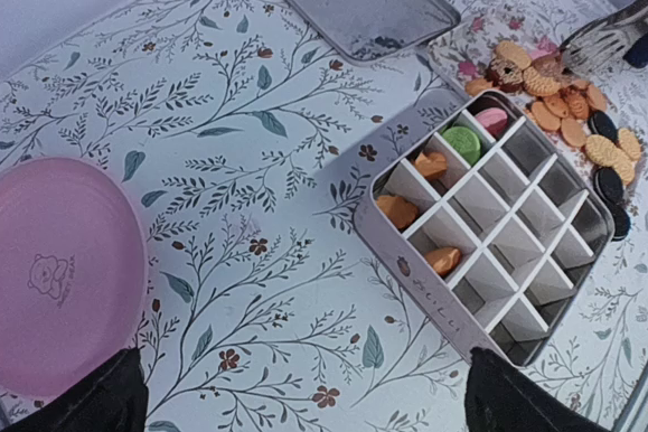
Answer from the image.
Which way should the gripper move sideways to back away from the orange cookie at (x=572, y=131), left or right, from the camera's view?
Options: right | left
left
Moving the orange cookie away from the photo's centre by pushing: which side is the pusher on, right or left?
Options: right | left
left
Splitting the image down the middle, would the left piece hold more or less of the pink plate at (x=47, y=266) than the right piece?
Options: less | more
more
